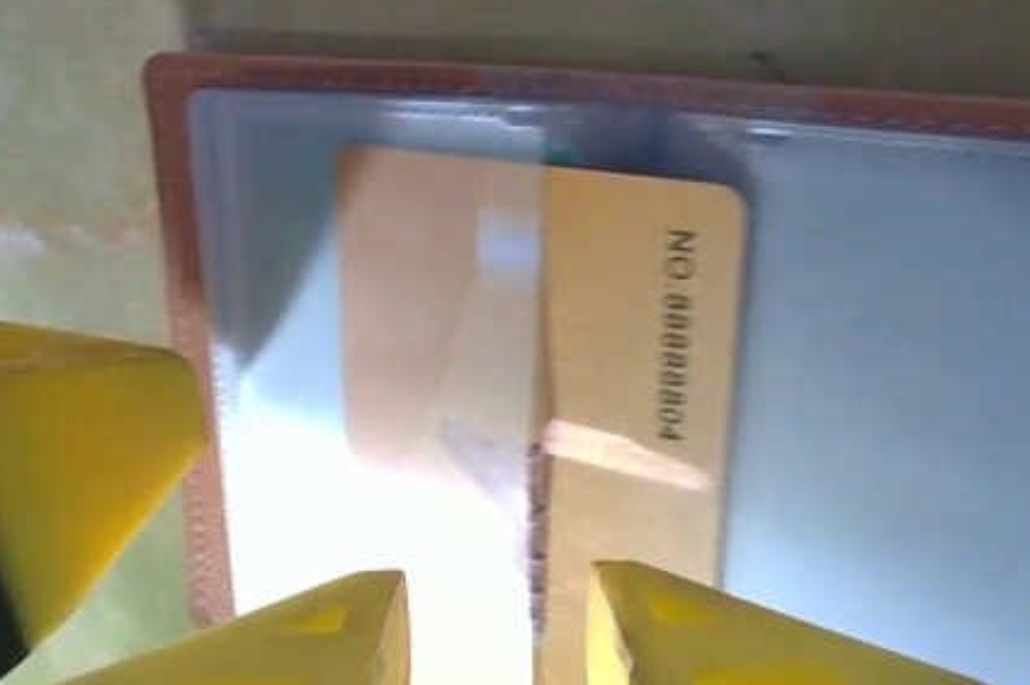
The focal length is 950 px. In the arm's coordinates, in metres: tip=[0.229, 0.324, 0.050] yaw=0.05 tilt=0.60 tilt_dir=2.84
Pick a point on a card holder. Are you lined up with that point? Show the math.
Card holder: pixel (989, 477)
Going straight down, the gripper lands at: (640, 470)
Gap right in the picture ≈ 0.039 m
Gap up in the picture ≈ 0.009 m
Picture right, in the arm's axes = (cos(yaw), sin(yaw)) = (cos(0.05), sin(0.05)) = (0.999, 0.050)
Picture up, in the arm's axes = (-sin(yaw), cos(yaw)) = (-0.050, 0.999)
Move = gap right * picture right + gap up * picture up = 0.039 * (0.999, 0.050) + 0.009 * (-0.050, 0.999) = (0.039, 0.011) m
Target = tip + move = (0.229, 0.324) + (0.039, 0.011) = (0.268, 0.335) m
Length of the move = sqrt(0.039^2 + 0.011^2) = 0.041 m
Lined up (within 0.02 m)? 0.041 >= 0.02, so no
